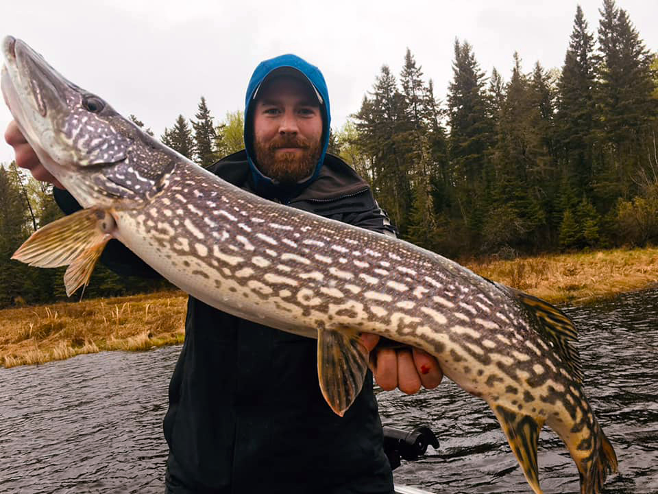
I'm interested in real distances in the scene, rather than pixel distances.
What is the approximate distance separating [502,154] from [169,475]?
3418 cm

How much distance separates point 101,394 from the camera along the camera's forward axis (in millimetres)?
8312

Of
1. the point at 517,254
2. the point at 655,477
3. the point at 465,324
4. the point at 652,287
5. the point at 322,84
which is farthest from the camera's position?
the point at 517,254

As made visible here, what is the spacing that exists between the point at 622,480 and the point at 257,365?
4.16 meters

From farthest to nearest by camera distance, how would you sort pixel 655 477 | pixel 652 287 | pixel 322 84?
1. pixel 652 287
2. pixel 655 477
3. pixel 322 84

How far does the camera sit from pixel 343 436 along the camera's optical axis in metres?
2.45

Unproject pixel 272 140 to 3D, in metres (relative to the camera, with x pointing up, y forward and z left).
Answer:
(0.75, 3.14, 0.40)

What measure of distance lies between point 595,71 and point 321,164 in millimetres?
38148

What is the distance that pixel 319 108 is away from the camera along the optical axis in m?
3.36

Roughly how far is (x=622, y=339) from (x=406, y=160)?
29.1m

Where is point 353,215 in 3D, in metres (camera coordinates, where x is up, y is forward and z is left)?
(0.21, 2.99, -0.16)

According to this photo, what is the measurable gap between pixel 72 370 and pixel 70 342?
12.2 feet

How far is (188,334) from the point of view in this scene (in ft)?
8.79

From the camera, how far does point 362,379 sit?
2.25 m

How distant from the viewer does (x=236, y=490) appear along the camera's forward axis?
92.8 inches

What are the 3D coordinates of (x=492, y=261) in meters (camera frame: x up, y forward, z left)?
(-0.86, 27.31, -10.06)

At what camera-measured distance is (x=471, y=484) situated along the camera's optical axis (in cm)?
454

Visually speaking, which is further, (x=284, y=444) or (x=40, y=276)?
(x=40, y=276)

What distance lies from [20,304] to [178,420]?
3610cm

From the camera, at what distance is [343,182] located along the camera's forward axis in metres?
3.20

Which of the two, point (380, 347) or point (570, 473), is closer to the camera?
point (380, 347)

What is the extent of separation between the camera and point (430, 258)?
244 cm

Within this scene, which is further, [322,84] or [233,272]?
[322,84]
